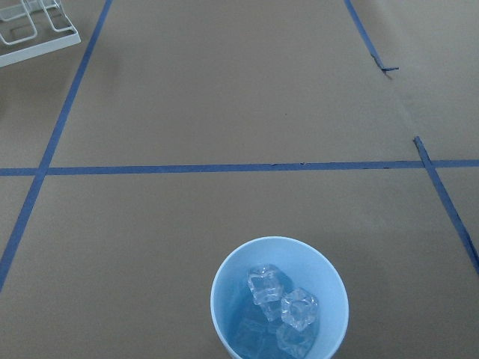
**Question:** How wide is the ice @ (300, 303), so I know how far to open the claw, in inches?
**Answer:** ~1 in

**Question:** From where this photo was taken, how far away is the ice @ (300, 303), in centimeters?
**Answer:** ~23 cm

